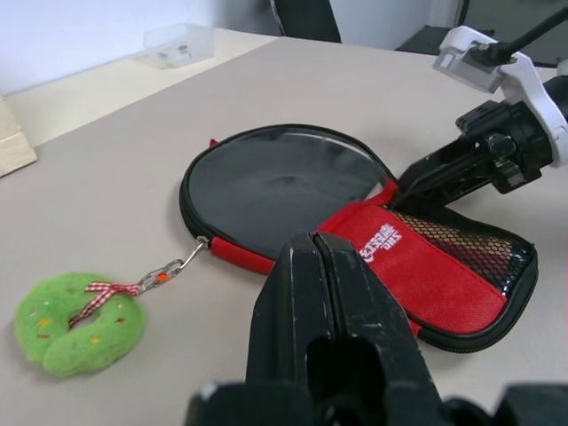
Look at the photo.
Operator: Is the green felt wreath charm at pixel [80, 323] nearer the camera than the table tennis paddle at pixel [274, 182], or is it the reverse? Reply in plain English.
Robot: Between the green felt wreath charm at pixel [80, 323] and the table tennis paddle at pixel [274, 182], the one closer to the camera is the green felt wreath charm.
